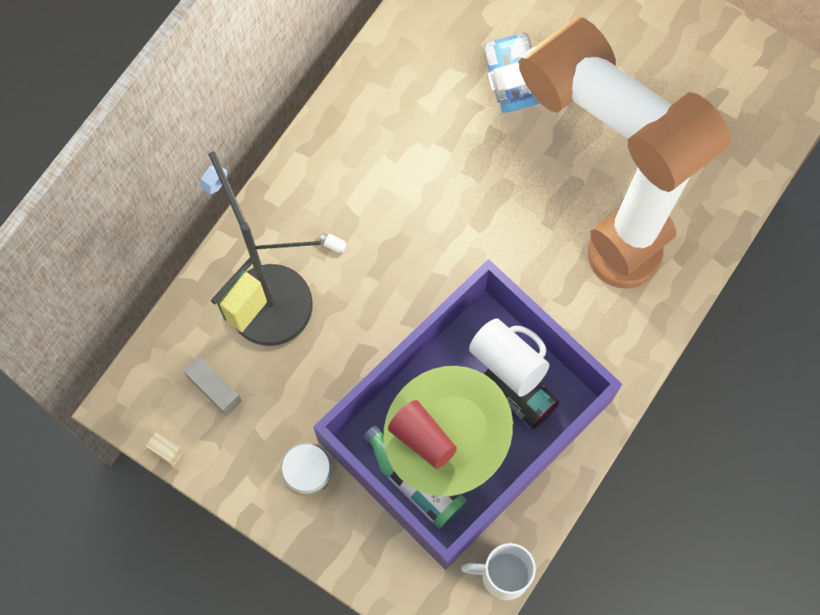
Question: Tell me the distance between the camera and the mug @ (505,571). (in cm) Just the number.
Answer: 229

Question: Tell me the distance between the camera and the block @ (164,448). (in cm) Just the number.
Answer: 231

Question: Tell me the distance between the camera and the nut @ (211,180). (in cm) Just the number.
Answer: 215

